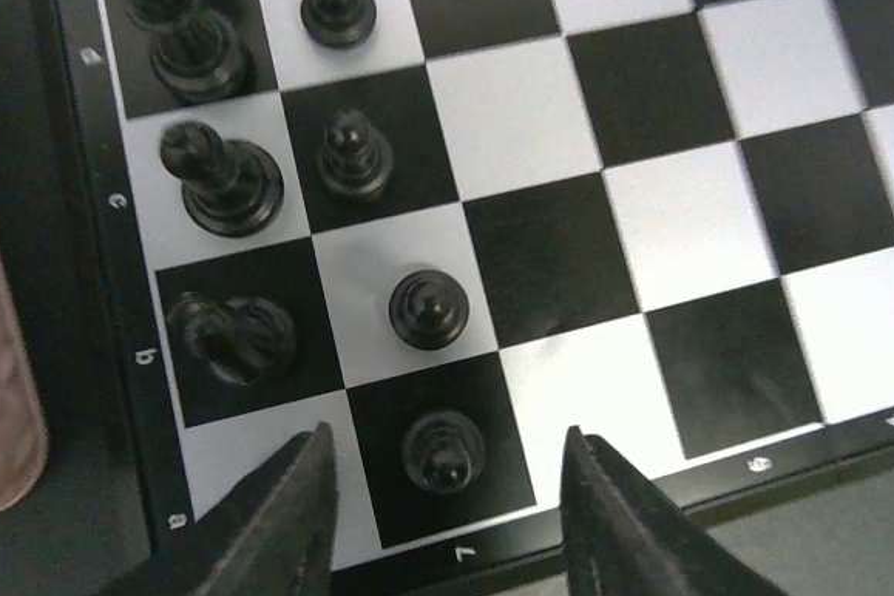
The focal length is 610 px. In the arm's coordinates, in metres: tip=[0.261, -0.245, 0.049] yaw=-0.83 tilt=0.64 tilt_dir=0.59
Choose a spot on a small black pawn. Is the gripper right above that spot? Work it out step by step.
Small black pawn: pixel (340, 5)
Spot straight below the gripper: (439, 449)
Offset right in the picture ~ -0.021 m
Offset up in the picture ~ 0.085 m
Picture right, in the arm's axes = (cos(yaw), sin(yaw)) = (cos(-0.83), sin(-0.83)) = (0.675, -0.738)
Picture up, in the arm's axes = (-sin(yaw), cos(yaw)) = (0.738, 0.675)
Move = offset right * picture right + offset up * picture up = -0.021 * (0.675, -0.738) + 0.085 * (0.738, 0.675) = (0.049, 0.073) m
Target = tip + move = (0.261, -0.245) + (0.049, 0.073) = (0.310, -0.172) m
Length of the move = sqrt(0.049**2 + 0.073**2) = 0.088 m
Lined up (within 0.02 m)? 0.088 >= 0.02, so no
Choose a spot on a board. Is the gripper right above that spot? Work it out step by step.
Board: pixel (652, 99)
Spot straight below the gripper: (439, 449)
Offset right in the picture ~ 0.047 m
Offset up in the picture ~ 0.074 m
Picture right, in the arm's axes = (cos(yaw), sin(yaw)) = (cos(-0.83), sin(-0.83)) = (0.675, -0.738)
Picture up, in the arm's axes = (-sin(yaw), cos(yaw)) = (0.738, 0.675)
Move = offset right * picture right + offset up * picture up = 0.047 * (0.675, -0.738) + 0.074 * (0.738, 0.675) = (0.086, 0.015) m
Target = tip + move = (0.261, -0.245) + (0.086, 0.015) = (0.347, -0.230) m
Length of the move = sqrt(0.086**2 + 0.015**2) = 0.087 m
Lined up (within 0.02 m)? 0.087 >= 0.02, so no
